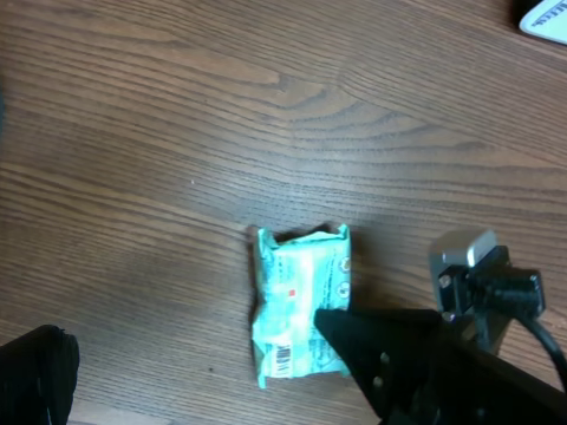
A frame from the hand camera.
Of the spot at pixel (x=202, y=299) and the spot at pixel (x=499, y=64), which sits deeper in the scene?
The spot at pixel (x=499, y=64).
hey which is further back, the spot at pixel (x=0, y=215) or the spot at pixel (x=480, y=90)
The spot at pixel (x=480, y=90).
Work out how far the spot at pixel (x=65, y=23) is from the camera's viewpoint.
10.5 inches.
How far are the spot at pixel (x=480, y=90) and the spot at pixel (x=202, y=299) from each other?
11.5 inches.
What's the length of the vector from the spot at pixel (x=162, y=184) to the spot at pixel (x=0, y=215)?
4.7 inches.
